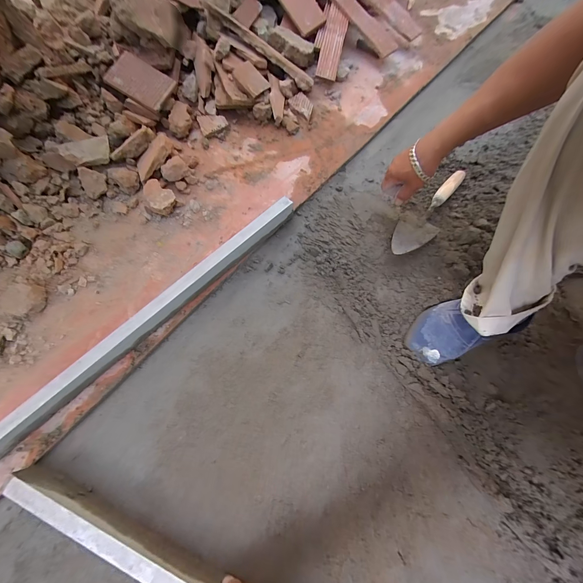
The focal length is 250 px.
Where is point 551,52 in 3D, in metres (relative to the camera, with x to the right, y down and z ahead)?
(0.313, -0.287, 0.305)

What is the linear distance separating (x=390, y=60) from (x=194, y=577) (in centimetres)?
129.2

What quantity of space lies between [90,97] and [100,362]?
0.67 m

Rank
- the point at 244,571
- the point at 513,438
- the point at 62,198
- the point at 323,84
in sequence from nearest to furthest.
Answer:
the point at 244,571 → the point at 513,438 → the point at 62,198 → the point at 323,84

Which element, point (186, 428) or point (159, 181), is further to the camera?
point (159, 181)

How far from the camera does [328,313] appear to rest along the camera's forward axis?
0.53 meters

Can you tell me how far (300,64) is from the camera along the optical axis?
2.398ft

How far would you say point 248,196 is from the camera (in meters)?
0.62

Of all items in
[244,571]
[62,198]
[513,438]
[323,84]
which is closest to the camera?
[244,571]

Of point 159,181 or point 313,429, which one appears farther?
point 159,181

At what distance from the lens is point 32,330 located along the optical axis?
0.52 m

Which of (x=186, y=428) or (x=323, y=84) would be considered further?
(x=323, y=84)

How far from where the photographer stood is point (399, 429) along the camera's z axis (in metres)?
0.46

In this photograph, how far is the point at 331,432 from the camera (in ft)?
1.51

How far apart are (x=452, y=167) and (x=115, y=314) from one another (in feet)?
2.87

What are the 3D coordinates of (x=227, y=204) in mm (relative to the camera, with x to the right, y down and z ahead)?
(-155, -211, 616)

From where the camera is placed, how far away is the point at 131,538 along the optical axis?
15.09 inches

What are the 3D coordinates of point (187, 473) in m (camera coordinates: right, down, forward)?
(-0.181, 0.319, 0.443)

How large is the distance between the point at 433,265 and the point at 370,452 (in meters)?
0.40

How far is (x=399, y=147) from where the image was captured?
0.70m

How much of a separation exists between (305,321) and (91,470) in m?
0.46

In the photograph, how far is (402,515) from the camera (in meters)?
0.42

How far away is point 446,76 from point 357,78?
0.30 m
